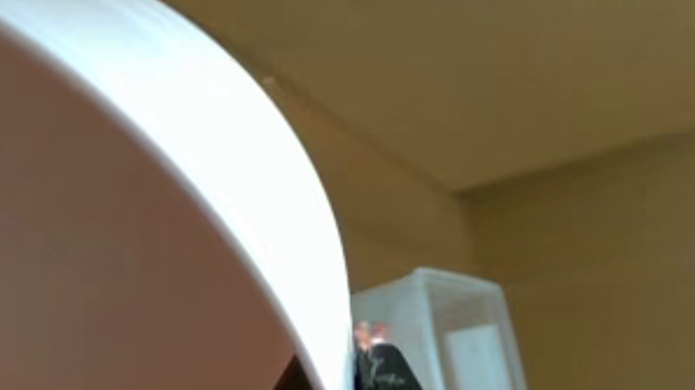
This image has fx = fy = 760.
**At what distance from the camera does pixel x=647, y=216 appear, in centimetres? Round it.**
Roughly 124cm.

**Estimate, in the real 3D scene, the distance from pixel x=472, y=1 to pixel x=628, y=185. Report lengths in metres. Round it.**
Close to 0.71m.

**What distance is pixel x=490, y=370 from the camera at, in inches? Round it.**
Roughly 37in from the viewpoint.

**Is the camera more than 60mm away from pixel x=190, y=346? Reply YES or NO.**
YES.

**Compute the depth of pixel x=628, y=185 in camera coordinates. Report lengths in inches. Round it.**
Depth: 50in.

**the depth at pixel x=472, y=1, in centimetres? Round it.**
66cm.

